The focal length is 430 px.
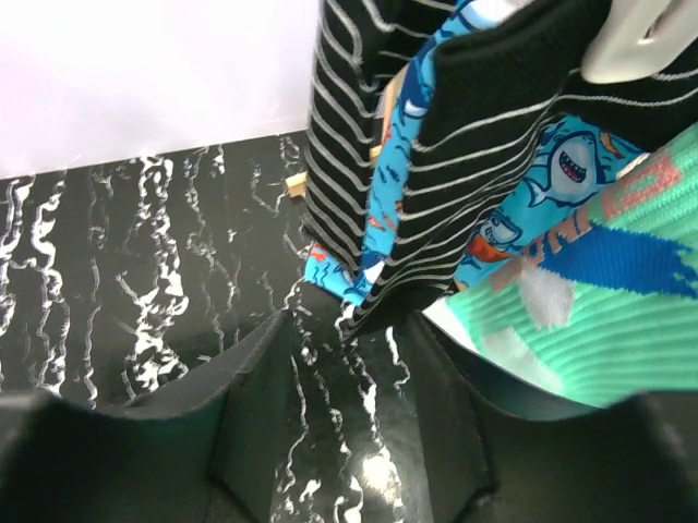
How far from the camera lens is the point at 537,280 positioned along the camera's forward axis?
15.8cm

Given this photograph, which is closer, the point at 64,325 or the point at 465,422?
the point at 465,422

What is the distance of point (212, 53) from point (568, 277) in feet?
1.34

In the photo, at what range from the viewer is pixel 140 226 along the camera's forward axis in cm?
50.5

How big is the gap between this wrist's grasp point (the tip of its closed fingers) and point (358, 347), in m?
0.32

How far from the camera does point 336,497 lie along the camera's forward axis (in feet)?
1.34

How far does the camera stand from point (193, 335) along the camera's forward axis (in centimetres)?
46.1

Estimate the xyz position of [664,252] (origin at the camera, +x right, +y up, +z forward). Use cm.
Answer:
(8.1, 0.4, 11.0)

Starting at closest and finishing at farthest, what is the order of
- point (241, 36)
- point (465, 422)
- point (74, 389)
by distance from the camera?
point (465, 422) → point (241, 36) → point (74, 389)

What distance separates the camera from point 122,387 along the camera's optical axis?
0.44 meters

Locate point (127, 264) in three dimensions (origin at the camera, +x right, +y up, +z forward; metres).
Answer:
(-0.261, 0.002, 0.489)

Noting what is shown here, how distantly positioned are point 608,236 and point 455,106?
0.217ft

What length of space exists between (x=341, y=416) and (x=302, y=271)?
0.16 meters

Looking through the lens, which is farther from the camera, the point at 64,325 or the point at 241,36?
the point at 64,325

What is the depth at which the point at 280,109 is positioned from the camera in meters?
0.51

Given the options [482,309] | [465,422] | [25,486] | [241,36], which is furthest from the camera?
[241,36]

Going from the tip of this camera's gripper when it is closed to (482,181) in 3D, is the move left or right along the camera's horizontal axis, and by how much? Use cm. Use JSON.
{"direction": "right", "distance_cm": 3.9}

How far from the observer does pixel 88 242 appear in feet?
1.63

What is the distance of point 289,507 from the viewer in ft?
1.33

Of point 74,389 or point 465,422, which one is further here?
point 74,389

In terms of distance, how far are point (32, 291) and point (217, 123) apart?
0.934 feet

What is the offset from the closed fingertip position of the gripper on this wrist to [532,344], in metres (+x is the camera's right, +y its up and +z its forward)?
(0.079, -0.015, 0.034)

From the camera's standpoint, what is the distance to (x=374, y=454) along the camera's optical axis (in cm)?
42.2

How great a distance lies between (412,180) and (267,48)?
15.22 inches

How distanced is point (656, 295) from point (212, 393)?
121 millimetres

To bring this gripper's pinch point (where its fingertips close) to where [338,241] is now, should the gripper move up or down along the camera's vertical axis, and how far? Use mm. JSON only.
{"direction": "up", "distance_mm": 29}

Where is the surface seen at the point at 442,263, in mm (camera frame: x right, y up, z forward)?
(37, 1, 177)
